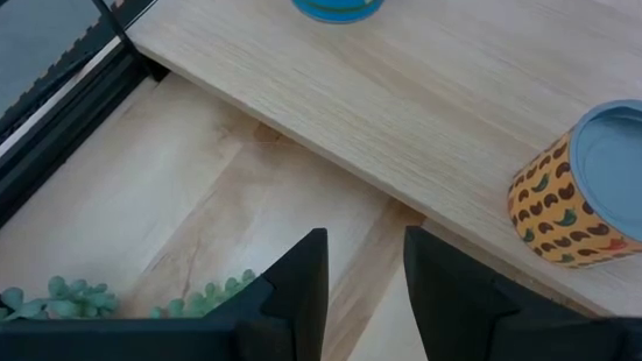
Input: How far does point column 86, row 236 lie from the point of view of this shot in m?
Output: 0.243
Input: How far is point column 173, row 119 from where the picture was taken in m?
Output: 0.272
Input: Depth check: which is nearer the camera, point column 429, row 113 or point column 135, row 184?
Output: point column 429, row 113
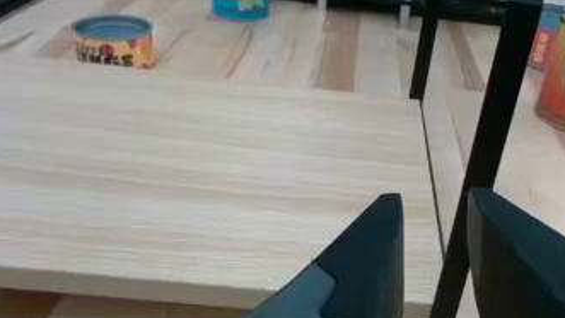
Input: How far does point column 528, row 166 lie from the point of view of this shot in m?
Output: 0.399
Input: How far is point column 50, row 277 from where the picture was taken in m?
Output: 0.248
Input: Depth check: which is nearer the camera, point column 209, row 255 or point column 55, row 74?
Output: point column 209, row 255
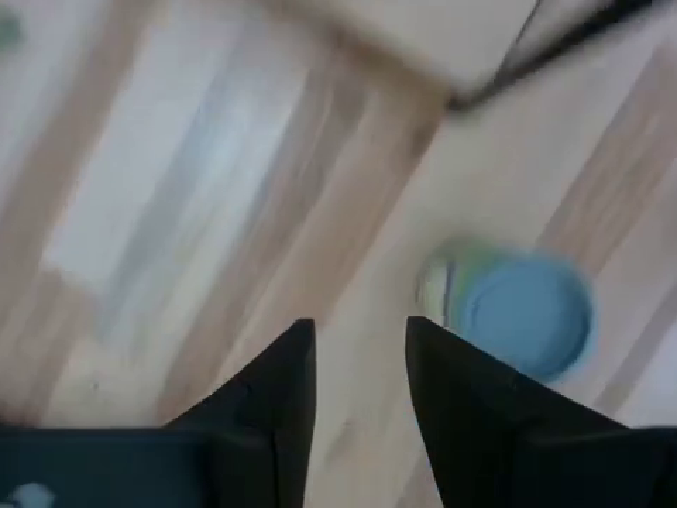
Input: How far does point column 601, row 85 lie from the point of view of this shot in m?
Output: 0.278
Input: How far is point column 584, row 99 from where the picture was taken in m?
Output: 0.278
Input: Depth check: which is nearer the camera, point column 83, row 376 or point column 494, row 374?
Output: point column 494, row 374
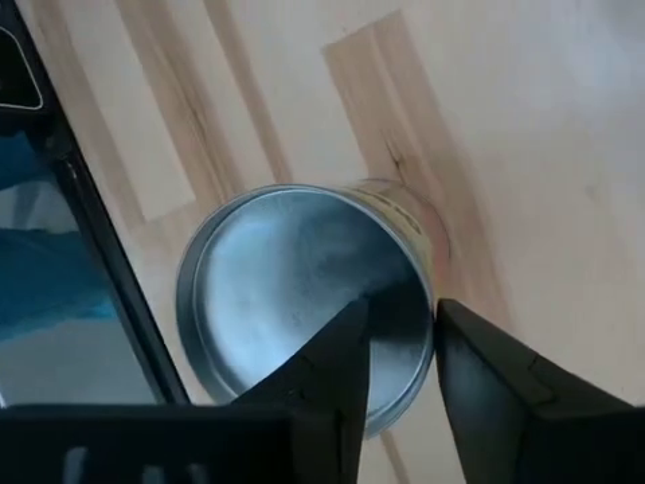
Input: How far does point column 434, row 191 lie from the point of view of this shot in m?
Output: 0.187
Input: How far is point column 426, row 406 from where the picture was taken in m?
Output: 0.206
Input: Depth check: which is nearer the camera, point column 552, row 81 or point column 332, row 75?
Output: point column 552, row 81
